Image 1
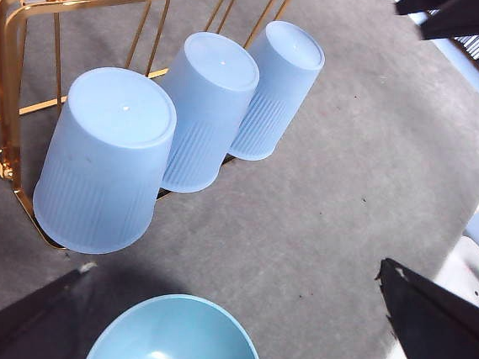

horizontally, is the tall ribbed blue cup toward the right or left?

left

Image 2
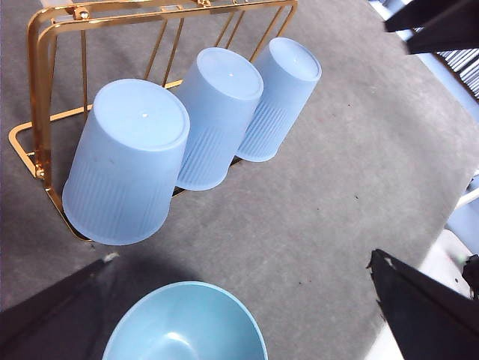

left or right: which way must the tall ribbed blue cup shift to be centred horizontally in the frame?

right

